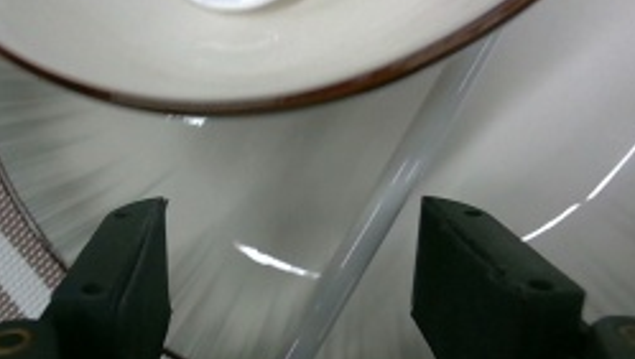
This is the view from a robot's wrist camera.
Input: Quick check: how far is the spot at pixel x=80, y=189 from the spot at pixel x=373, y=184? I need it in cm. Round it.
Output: 7 centimetres
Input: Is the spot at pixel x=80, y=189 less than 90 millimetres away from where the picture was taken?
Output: No.
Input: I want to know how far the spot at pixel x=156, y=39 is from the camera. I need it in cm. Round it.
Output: The spot at pixel x=156, y=39 sits about 11 centimetres away.
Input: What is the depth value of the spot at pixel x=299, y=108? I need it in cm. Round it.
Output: Somewhere near 7 centimetres.
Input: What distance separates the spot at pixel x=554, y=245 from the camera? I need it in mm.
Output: Depth: 131 millimetres.
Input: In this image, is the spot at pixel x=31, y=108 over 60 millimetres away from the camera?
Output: Yes.
